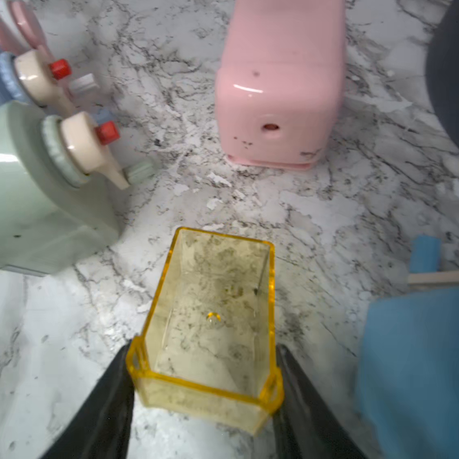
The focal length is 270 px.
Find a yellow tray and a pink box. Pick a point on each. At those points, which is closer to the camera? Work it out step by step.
Yellow tray: at (202, 364), depth ≈ 14.9 cm
Pink box: at (281, 74), depth ≈ 11.0 cm
Compare the depths: 11.0 < 14.9
Closer to the camera: pink box
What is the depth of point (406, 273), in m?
0.15
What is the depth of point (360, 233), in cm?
15.9
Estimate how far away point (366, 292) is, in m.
0.15
